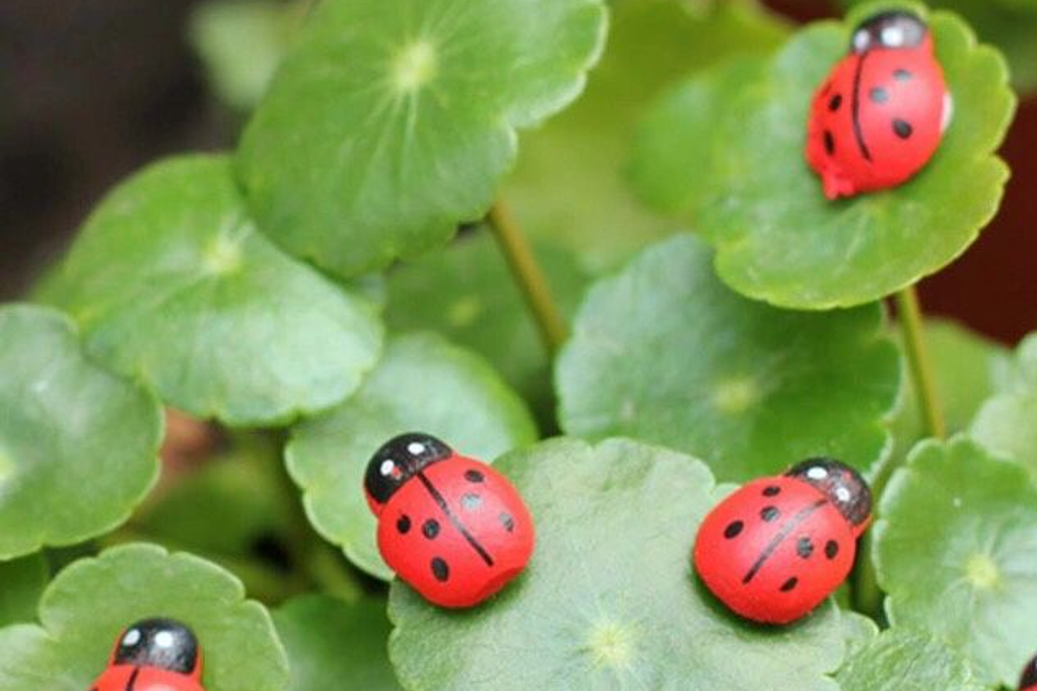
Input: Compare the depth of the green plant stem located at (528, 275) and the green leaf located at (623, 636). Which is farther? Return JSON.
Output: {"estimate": "green plant stem"}
